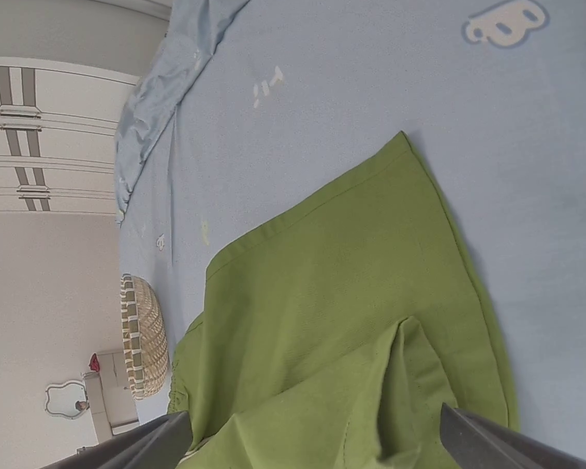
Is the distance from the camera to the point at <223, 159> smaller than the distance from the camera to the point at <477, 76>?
no
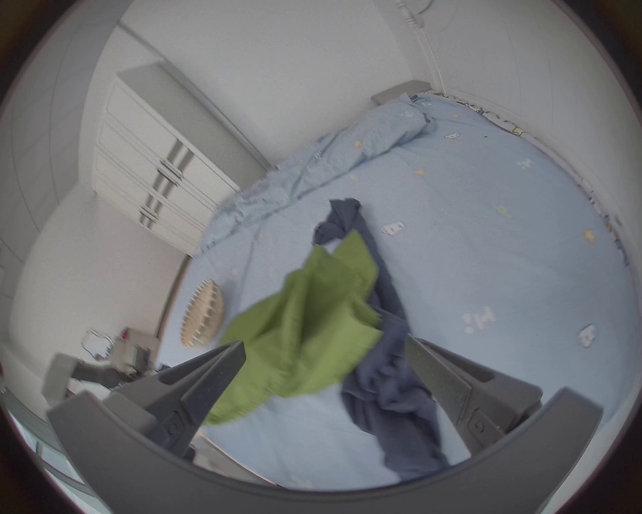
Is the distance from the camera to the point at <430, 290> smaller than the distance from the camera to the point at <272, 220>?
yes
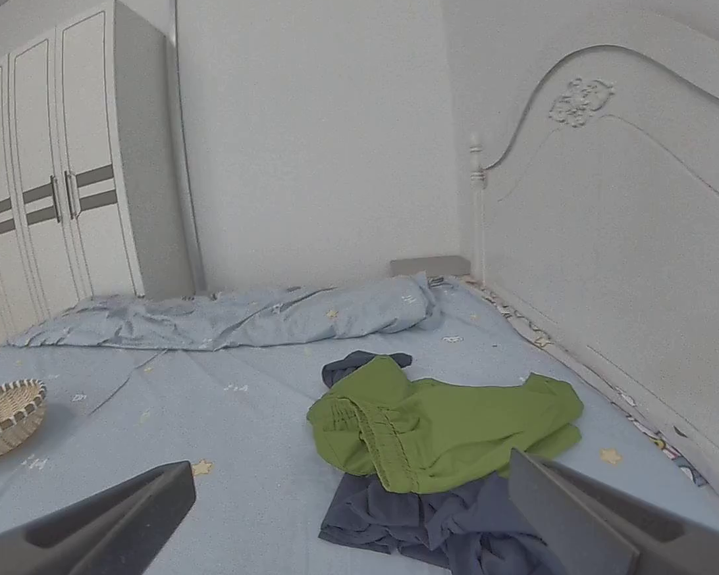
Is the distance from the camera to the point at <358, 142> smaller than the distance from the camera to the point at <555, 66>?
no
